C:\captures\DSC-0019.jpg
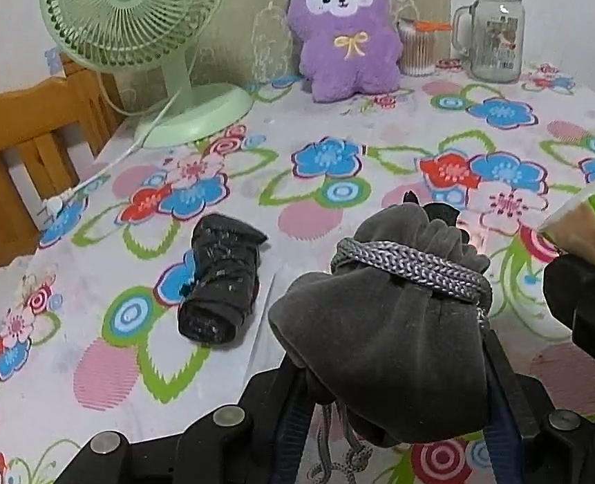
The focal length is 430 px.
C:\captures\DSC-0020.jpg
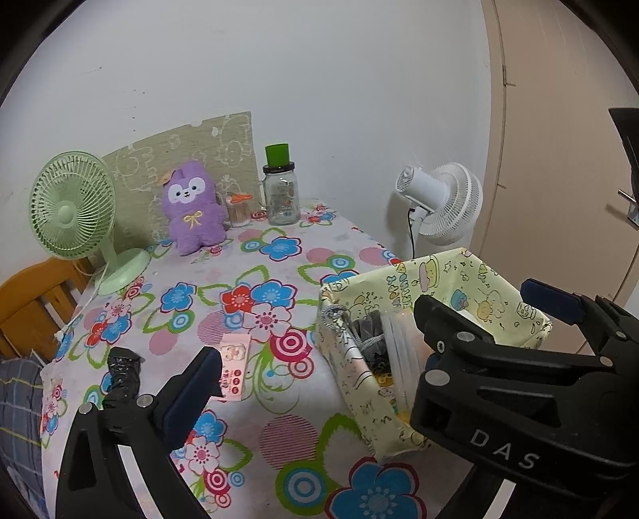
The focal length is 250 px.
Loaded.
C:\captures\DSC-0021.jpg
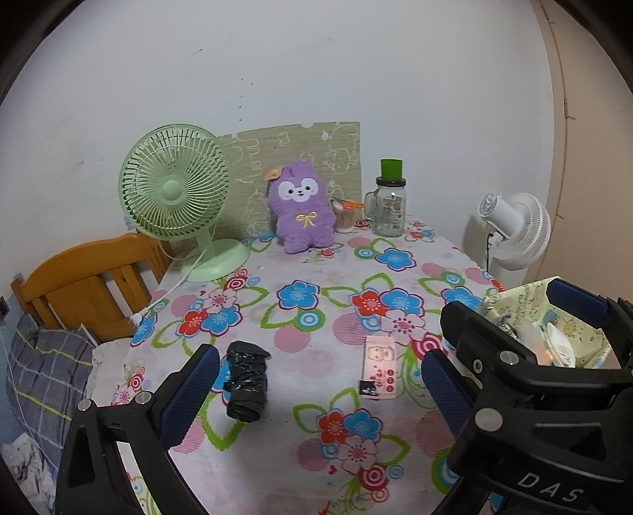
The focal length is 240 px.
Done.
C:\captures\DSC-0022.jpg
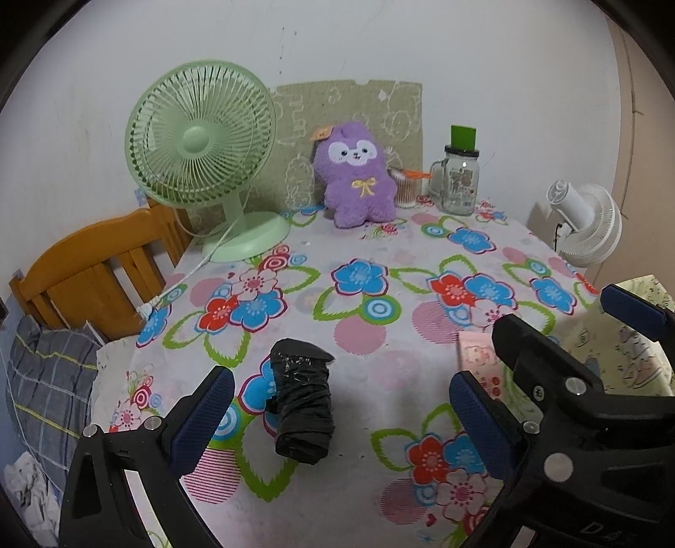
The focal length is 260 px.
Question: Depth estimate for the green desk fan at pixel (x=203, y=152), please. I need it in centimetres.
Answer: 25.2 centimetres

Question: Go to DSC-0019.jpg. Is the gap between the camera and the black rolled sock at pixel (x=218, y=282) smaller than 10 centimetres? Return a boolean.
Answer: false

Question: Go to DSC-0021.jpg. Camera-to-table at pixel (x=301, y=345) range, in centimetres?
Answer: 32.4 centimetres

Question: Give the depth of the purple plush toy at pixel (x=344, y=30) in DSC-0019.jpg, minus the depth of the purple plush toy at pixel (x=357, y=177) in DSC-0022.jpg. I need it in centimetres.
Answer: 7.2 centimetres

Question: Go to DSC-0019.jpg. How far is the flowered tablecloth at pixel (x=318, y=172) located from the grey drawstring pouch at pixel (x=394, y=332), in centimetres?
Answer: 32.3 centimetres

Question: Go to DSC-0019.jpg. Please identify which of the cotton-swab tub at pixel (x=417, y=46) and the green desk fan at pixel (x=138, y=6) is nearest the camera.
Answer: the green desk fan

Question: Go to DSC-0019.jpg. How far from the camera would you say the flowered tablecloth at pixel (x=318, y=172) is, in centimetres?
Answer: 39.8 centimetres

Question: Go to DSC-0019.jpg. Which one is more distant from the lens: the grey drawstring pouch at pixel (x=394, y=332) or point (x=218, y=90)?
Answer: point (x=218, y=90)

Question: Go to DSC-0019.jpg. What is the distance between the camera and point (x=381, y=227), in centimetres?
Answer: 10.1 centimetres

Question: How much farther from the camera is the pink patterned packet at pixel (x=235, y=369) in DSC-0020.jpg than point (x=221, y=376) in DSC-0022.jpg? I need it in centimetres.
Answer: 15.2 centimetres

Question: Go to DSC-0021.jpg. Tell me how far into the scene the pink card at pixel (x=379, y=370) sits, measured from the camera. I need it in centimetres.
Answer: 26.8 centimetres

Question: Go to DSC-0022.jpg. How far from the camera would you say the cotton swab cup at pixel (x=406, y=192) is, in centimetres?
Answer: 49.2 centimetres

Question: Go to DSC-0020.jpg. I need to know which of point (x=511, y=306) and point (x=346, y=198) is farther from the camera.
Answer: point (x=346, y=198)

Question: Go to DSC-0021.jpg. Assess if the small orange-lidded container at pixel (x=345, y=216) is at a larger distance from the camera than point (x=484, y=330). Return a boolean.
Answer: true

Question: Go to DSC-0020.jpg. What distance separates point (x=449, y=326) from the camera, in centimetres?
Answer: 9.1 centimetres

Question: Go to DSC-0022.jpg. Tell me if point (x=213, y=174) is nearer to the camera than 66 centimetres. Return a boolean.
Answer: true

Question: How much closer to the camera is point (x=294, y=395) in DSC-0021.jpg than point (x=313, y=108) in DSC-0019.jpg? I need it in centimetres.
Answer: 26.6 centimetres

